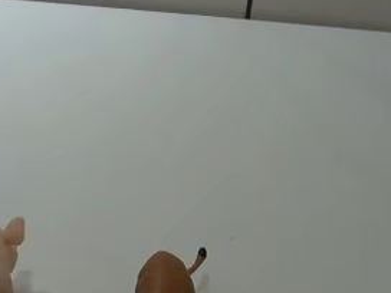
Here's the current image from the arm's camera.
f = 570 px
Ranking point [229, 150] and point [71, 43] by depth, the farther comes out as point [71, 43].
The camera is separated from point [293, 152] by 367 millimeters.
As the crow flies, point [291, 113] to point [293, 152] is 45 millimeters.
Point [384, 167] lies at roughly 361 millimeters from the camera.
